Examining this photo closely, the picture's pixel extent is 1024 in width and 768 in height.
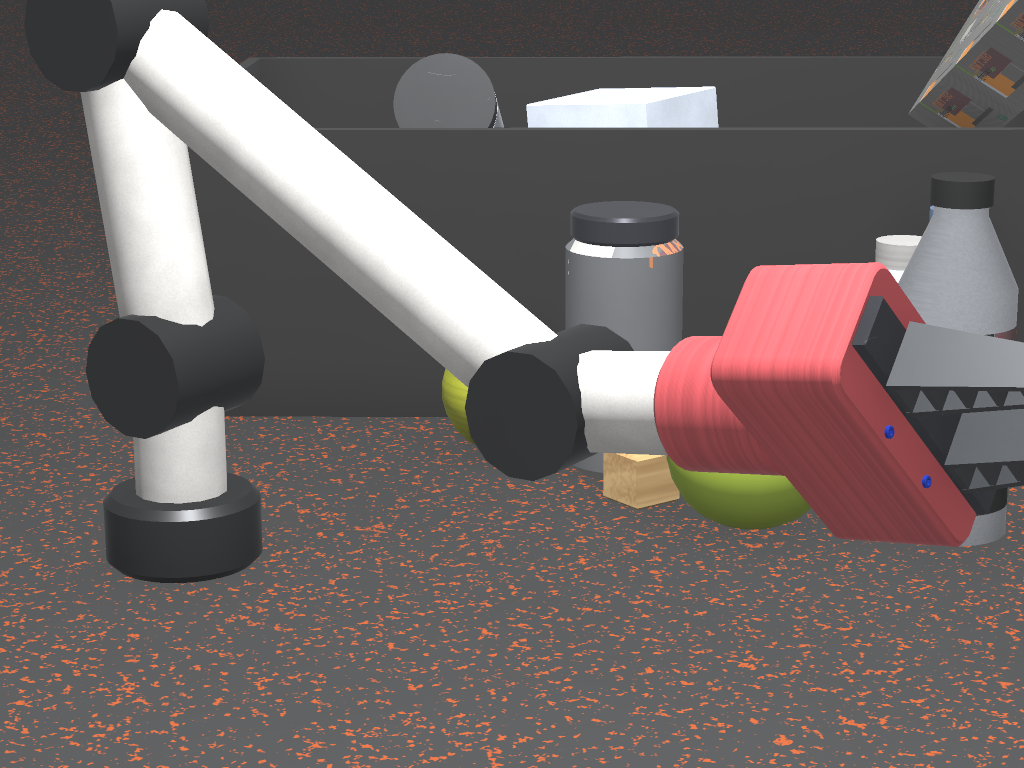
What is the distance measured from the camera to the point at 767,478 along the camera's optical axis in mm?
1031

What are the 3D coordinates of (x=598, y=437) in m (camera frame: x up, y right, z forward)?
(-0.022, 0.036, 0.903)

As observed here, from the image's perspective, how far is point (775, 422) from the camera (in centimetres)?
81.2

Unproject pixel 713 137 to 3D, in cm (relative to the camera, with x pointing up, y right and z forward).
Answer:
(14.0, 11.5, 122.9)

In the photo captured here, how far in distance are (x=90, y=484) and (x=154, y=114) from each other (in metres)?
0.260

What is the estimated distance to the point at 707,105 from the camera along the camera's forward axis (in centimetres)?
141.8

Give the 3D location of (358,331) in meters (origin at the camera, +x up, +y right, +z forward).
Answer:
(0.031, -0.090, 1.265)

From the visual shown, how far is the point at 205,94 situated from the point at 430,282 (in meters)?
0.132

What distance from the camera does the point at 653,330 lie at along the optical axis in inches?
44.33

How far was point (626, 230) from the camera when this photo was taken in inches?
43.77

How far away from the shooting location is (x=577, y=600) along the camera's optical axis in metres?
0.974

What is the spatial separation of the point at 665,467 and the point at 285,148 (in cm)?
28.0

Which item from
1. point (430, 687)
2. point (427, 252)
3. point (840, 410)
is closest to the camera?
point (840, 410)

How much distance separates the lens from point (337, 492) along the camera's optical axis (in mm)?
1133

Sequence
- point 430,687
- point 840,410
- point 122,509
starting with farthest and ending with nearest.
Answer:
point 122,509
point 430,687
point 840,410

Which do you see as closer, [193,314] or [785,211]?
[193,314]

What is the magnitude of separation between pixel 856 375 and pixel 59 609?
0.389 metres

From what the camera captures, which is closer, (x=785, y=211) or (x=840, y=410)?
(x=840, y=410)

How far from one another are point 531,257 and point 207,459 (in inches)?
12.23

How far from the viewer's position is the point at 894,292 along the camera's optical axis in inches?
31.60

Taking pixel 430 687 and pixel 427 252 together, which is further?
pixel 427 252

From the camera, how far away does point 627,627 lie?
941 mm

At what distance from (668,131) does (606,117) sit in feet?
0.520
